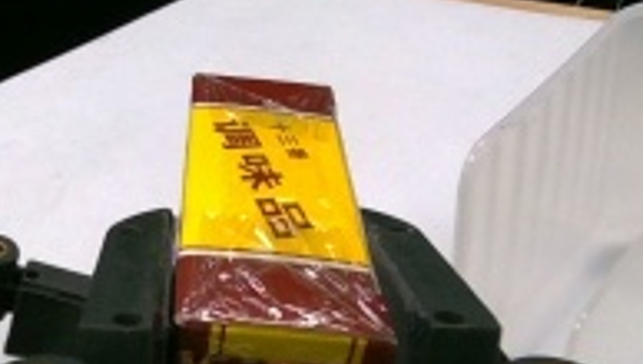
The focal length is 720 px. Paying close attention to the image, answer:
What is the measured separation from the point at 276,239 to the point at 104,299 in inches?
0.95

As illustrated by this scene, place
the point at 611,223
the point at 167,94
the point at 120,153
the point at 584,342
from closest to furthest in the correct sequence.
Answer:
the point at 584,342, the point at 611,223, the point at 120,153, the point at 167,94

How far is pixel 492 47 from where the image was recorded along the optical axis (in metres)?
0.46

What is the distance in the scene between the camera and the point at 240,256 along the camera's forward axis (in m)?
0.09

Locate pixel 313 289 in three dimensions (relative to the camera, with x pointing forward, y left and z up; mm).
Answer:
(83, 1, -12)

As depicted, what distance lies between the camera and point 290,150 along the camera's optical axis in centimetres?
11.0

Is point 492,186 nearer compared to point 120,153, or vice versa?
point 492,186

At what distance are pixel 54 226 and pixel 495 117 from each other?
0.23 metres

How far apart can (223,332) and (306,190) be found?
1.16 inches

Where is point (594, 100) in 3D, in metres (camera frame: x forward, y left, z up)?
(0.251, -0.085, 0.025)

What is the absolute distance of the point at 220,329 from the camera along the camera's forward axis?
0.08 m

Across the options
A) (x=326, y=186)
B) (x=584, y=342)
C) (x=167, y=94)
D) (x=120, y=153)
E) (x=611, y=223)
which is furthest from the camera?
(x=167, y=94)

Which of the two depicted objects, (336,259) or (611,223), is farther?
(611,223)

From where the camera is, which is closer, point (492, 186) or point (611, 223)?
point (492, 186)

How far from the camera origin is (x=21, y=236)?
326 millimetres

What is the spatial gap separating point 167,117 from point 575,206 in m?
0.24

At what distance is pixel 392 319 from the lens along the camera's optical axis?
0.272 ft

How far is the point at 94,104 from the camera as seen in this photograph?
446mm

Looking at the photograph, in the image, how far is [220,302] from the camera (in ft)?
0.26

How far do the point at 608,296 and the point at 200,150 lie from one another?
0.428 ft

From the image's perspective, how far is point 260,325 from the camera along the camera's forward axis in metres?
0.08

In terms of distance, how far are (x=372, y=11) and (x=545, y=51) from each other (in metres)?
0.13

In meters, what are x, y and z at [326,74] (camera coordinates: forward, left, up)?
(0.454, -0.001, 0.065)
